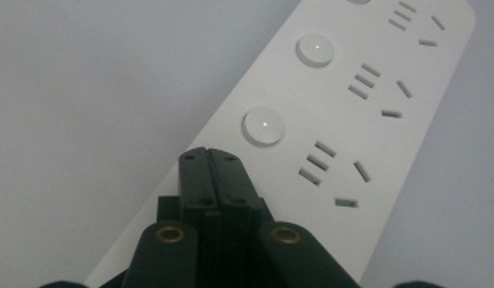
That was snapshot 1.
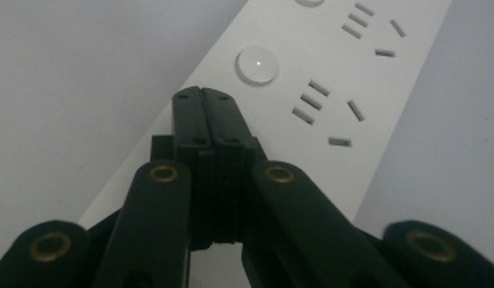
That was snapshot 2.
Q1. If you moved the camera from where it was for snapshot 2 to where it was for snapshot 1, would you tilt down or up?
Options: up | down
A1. up

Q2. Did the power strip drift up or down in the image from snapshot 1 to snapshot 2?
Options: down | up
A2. up

